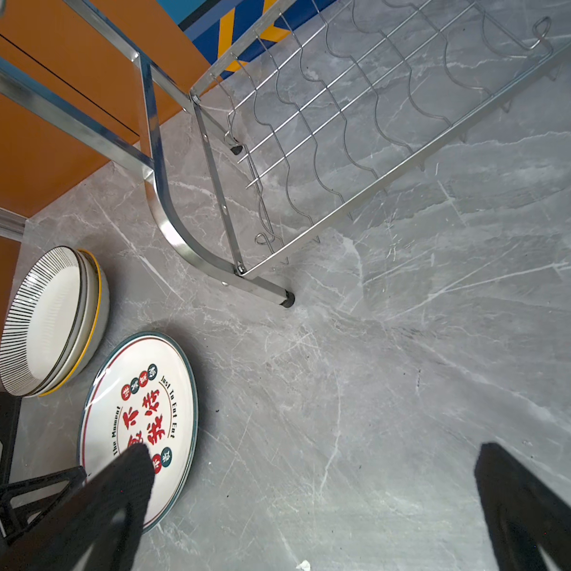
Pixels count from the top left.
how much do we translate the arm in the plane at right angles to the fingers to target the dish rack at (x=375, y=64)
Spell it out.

right by six centimetres, up by thirteen centimetres

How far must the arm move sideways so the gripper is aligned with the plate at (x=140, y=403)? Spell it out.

left by twenty-two centimetres

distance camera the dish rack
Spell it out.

thirty-seven centimetres

